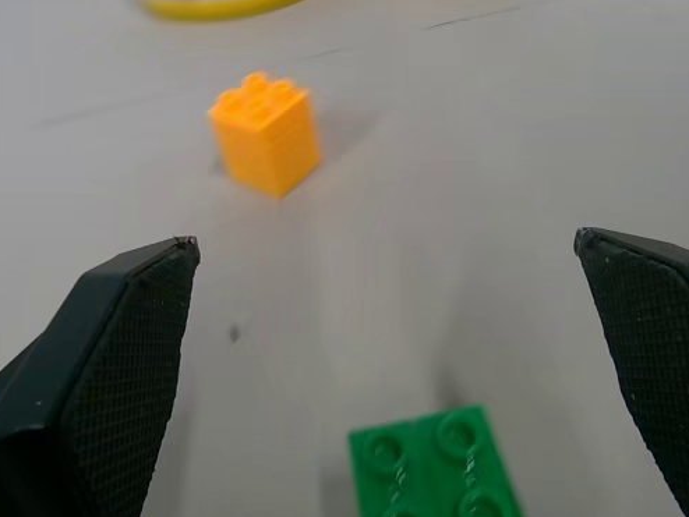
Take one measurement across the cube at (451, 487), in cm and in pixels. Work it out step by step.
Actual span ~ 2.9 cm
Edge pixels: (359, 502), (510, 479)
Span in pixels = sqrt((510 - 359)**2 + (502 - 479)**2) = 153 px
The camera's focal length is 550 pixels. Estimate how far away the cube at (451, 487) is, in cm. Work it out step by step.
Depth = focal length * actual span / span in pixels = 550 * 2.9 / 153 = 10.4 cm
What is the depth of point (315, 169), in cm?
24.1
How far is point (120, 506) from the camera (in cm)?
6.6
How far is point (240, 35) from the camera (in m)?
0.359
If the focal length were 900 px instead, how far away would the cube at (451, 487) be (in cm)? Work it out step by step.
Depth = focal length * actual span / span in pixels = 900 * 2.9 / 153 = 17.1 cm
